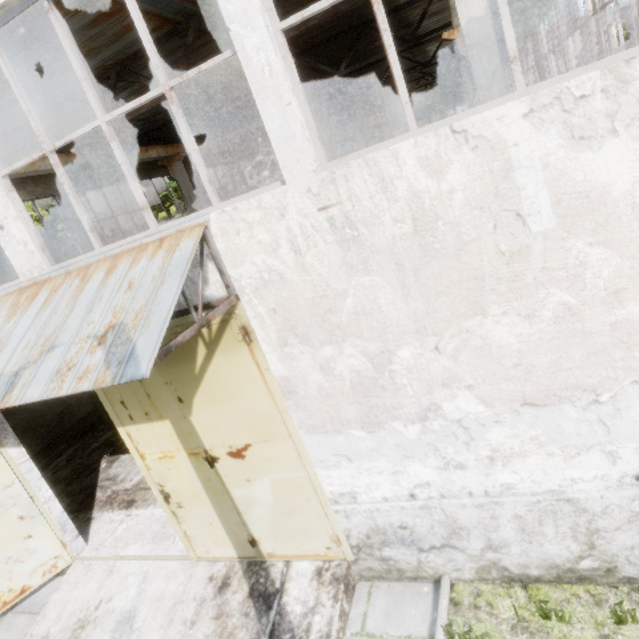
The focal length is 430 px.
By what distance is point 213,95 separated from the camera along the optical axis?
18037mm

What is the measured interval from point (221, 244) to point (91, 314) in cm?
148

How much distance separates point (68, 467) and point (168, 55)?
39.6 feet

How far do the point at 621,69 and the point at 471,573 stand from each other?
568 cm

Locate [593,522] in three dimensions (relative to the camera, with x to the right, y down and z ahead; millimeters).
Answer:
(2990, 2197, 4661)

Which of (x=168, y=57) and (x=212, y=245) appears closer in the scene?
(x=212, y=245)

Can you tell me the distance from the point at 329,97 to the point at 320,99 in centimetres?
117

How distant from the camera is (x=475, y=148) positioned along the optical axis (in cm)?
347

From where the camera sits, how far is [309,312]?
4.67 metres

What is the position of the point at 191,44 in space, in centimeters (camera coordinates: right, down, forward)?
(-335, -721, 1083)

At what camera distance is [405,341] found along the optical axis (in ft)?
14.6

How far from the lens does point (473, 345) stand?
423cm

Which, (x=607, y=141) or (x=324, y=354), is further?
(x=324, y=354)

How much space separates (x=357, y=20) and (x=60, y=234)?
19860 millimetres

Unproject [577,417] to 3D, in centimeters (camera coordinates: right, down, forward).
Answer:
(258, 97, 421)

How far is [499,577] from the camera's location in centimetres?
541

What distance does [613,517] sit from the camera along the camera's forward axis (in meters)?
4.55

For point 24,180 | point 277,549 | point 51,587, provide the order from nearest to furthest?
point 277,549 → point 51,587 → point 24,180

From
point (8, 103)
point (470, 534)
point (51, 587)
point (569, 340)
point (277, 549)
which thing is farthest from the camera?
point (8, 103)

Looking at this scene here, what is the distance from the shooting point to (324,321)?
466 centimetres

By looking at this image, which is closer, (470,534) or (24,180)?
(470,534)

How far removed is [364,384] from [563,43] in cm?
1434

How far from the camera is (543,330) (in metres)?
3.94
